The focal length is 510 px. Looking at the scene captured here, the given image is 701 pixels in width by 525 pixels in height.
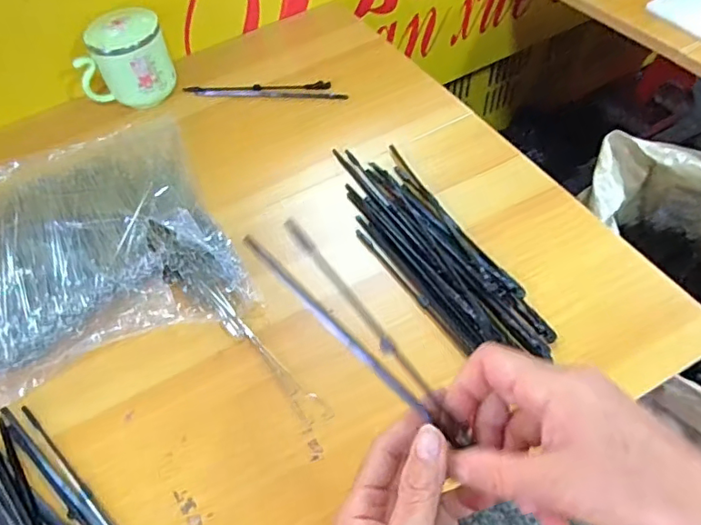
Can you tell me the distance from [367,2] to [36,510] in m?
0.695

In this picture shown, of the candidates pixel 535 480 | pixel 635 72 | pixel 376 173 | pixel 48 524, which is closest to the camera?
pixel 535 480

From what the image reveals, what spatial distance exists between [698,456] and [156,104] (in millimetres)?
574

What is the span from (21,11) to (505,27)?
2.419ft

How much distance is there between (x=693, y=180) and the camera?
0.630 metres

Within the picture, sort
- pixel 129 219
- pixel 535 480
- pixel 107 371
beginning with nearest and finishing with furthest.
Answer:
pixel 535 480 < pixel 107 371 < pixel 129 219

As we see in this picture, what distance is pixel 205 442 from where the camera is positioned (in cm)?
36.0

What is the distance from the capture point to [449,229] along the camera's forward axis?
439 mm

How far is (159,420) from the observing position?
368 mm

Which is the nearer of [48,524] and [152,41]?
[48,524]

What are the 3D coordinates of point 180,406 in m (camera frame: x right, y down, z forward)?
(-0.126, 0.107, 0.374)

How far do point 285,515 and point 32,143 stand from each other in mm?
481

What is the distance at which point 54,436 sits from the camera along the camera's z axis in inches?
14.21

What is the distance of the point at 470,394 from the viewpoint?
0.272 meters

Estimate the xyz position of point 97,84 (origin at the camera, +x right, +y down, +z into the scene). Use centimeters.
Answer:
(-28.1, -19.7, 55.4)

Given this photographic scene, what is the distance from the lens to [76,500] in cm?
33.5

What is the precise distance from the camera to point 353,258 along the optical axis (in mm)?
443

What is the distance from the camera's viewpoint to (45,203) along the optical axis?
0.456m

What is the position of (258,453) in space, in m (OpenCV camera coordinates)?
(-0.064, 0.133, 0.354)

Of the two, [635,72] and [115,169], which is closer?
[115,169]

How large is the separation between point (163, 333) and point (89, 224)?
0.426 ft

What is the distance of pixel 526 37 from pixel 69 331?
87.1 centimetres

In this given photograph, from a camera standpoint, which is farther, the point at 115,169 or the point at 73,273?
the point at 115,169
